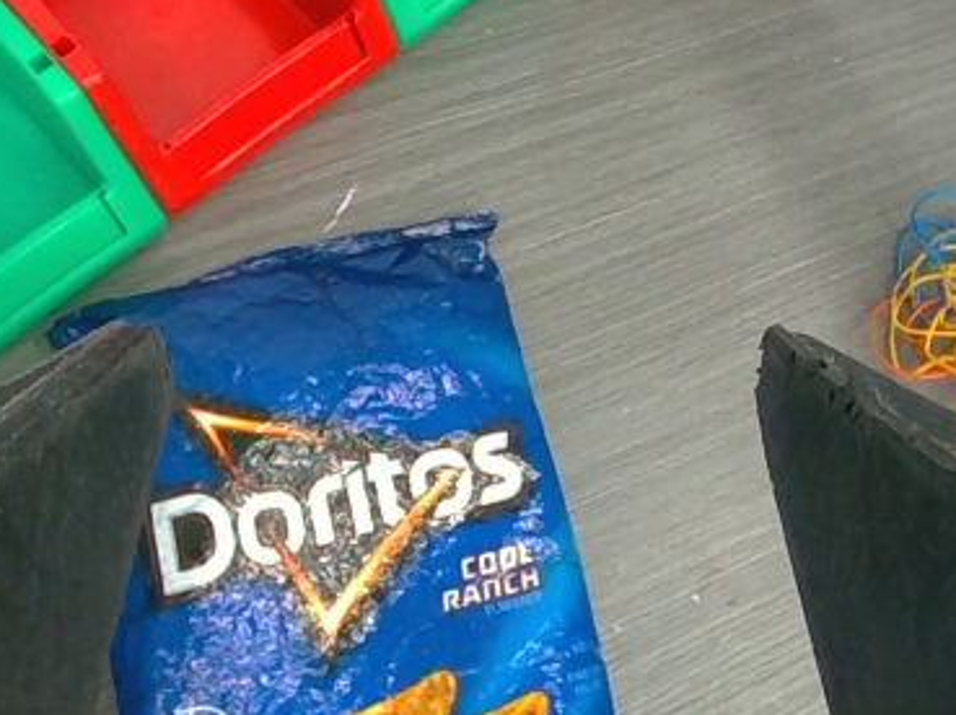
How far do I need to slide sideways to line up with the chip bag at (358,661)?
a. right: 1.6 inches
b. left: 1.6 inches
b.
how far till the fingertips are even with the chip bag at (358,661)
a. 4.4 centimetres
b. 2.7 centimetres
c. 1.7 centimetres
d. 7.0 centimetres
b.
